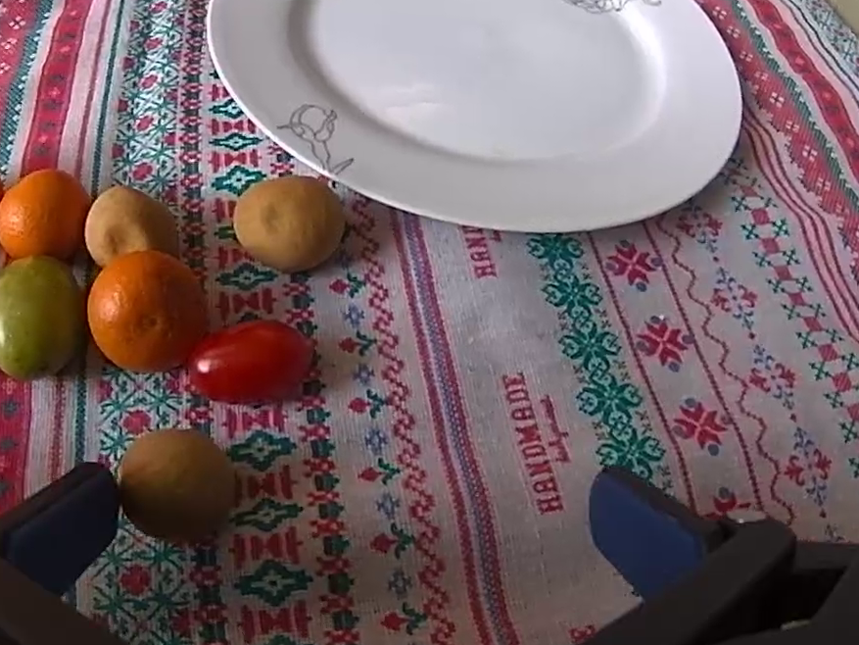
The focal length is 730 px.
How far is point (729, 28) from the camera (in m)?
0.286
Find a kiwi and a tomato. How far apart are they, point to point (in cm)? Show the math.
Kiwi: pixel (290, 222), depth ≈ 19.5 cm
Tomato: pixel (252, 359), depth ≈ 17.8 cm
Gap in the image plane ≈ 3.6 cm
Depth gap = 19.5 - 17.8 = 1.7 cm
Distance = sqrt(gap in the image plane^2 + depth gap^2) = sqrt(3.6^2 + 1.7^2) = 4.0 cm
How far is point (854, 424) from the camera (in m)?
0.183
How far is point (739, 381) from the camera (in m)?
0.194
